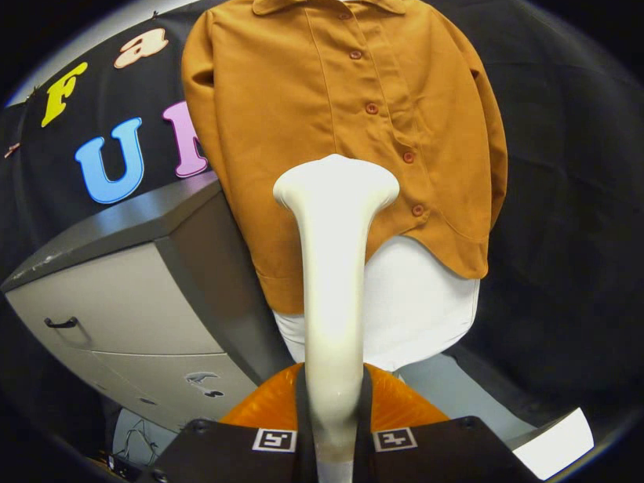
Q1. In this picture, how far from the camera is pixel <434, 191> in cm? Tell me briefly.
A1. The picture puts pixel <434, 191> at a depth of 31 centimeters.

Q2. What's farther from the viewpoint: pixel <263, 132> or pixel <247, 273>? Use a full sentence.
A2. Of pixel <263, 132> and pixel <247, 273>, the one sitting further away is pixel <247, 273>.

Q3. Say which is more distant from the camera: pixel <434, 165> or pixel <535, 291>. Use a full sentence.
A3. Of pixel <434, 165> and pixel <535, 291>, the camera is farther from pixel <535, 291>.

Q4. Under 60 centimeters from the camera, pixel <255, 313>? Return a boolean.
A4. True

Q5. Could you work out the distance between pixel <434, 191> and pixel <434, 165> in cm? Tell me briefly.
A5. Going straight from pixel <434, 191> to pixel <434, 165> covers 4 centimeters.

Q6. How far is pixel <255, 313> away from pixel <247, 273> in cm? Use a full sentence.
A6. Taking depth into account, pixel <255, 313> and pixel <247, 273> are 6 centimeters apart.

